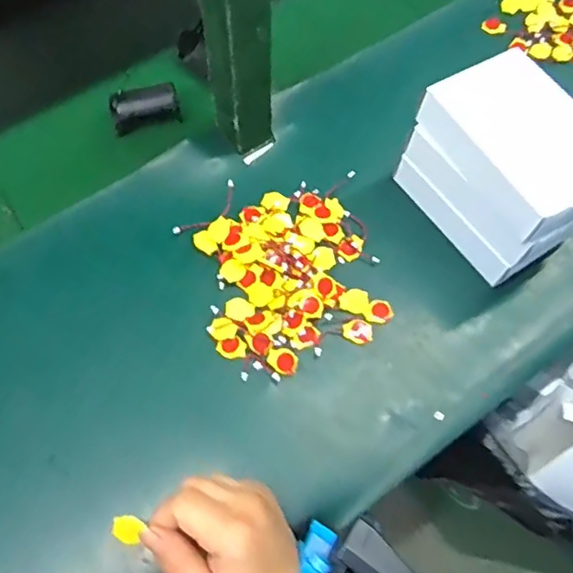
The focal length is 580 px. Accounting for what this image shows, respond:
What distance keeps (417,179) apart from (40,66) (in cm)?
50.4

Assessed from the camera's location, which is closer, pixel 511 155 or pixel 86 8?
pixel 511 155

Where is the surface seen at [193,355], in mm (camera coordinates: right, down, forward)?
(-80, 58, 493)

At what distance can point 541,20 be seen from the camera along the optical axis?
652 millimetres

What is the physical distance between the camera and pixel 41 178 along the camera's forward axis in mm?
596

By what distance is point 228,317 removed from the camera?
48.8 centimetres

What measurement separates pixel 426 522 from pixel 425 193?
0.80 meters

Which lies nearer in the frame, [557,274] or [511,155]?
[511,155]

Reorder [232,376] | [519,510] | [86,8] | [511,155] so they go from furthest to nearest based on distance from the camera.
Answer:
[86,8]
[519,510]
[232,376]
[511,155]

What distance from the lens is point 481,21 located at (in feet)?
2.12

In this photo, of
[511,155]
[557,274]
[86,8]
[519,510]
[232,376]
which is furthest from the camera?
[86,8]

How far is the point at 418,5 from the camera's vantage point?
71.5cm

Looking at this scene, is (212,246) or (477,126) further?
(212,246)

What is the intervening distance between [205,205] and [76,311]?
0.499ft

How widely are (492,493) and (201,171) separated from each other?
0.43m

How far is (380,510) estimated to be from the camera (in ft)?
3.87

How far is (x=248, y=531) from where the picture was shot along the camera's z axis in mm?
373

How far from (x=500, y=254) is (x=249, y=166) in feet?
0.78

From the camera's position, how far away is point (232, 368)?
19.11 inches

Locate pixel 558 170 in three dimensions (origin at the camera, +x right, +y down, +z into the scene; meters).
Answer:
(0.197, -0.086, 0.430)

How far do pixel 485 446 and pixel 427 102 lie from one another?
0.36 metres

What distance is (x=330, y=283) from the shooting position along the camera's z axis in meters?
0.50

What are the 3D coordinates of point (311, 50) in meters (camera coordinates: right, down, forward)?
(0.030, -0.292, 0.689)
